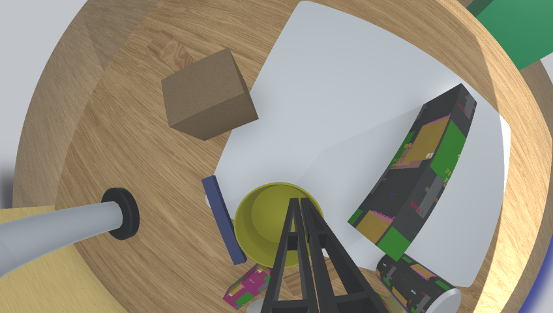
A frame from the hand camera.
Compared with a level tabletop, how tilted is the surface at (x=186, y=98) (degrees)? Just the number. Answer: 0
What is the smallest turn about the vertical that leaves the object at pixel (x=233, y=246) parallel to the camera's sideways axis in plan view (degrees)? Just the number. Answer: 70
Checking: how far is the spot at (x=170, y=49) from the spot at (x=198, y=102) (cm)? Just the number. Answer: 10.1
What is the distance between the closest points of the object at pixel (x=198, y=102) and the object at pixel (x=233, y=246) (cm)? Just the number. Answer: 5.0
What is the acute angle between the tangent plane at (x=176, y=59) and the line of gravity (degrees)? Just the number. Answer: 0
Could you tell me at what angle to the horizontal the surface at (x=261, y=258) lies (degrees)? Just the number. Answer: 88
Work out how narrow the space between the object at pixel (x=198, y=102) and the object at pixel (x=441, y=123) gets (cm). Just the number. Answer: 17.6
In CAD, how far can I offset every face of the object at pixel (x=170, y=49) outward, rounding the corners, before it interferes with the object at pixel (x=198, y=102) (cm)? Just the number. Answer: 4.1
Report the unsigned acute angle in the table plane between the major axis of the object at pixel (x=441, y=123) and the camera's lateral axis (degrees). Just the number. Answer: 50
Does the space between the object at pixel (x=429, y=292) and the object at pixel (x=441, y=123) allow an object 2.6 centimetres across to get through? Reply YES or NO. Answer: YES.
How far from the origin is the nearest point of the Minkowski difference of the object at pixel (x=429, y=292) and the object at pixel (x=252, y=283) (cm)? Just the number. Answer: 14.0
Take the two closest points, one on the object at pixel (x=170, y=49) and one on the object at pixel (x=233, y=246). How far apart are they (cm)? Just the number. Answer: 14.8
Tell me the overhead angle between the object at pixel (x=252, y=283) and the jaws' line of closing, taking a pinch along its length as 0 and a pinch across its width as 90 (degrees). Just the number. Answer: 46
